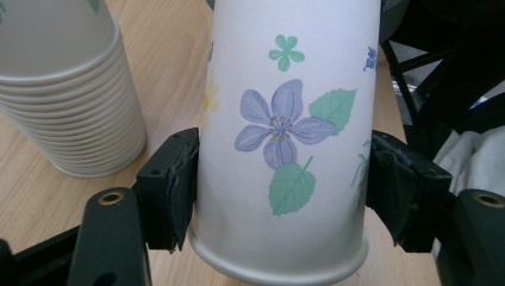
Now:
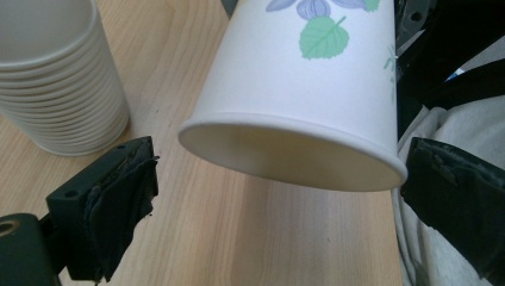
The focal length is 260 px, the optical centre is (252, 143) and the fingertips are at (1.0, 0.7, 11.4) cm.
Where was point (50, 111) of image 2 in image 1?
[67, 129]
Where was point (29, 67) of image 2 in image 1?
[48, 82]
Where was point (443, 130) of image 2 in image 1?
[481, 153]
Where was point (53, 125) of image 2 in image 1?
[69, 144]
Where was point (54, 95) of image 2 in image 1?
[72, 112]
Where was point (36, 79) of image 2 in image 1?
[55, 94]
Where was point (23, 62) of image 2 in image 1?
[43, 77]
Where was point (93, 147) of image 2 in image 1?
[109, 168]
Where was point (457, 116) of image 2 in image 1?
[495, 139]
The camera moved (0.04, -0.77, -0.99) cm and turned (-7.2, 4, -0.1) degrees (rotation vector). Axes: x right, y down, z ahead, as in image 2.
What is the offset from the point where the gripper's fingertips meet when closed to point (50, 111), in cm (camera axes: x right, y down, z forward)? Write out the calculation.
In image 1: (67, 129)
Lens distortion: small
Corrected for the turn = (67, 129) rotated by (7.2, -4, 0.1) degrees = (35, 94)
Shift in y = 94 - 111 = -17 px
Pixels from centre = 94 - 143 = -49 px
Depth = (focal length · move down - pixels from centre · move ahead) / shift = (260 · (-0.77) - (-49) · (-0.99)) / (-17) = (-200.2 - 48.51) / (-17) = -248.71 / (-17) = 14.6 cm
Right of the camera ≈ -11.5 cm
Down from the camera ≈ -1.8 cm
Offset = (right, down, depth) - fingertips = (-11.5, -1.8, 14.6) - (1.0, 0.7, 11.4) = (-12.5, -2.5, 3.2) cm
Between the fingers? no
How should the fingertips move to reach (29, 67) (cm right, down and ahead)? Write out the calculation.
In image 1: (48, 82)
Lens distortion: small
Corrected for the turn = (48, 82) rotated by (7.2, -4, 0.1) degrees = (8, 41)
Shift in y = 41 - 67 = -26 px
Pixels from centre = 41 - 143 = -102 px
Depth = (focal length · move down - pixels from centre · move ahead) / shift = (260 · (-0.77) - (-102) · (-0.99)) / (-26) = (-200.2 - 100.98) / (-26) = -301.18 / (-26) = 11.6 cm
Right of the camera ≈ -10.1 cm
Down from the camera ≈ -3.4 cm
Offset = (right, down, depth) - fingertips = (-10.1, -3.4, 11.6) - (1.0, 0.7, 11.4) = (-11.1, -4.1, 0.2) cm
Between the fingers? no
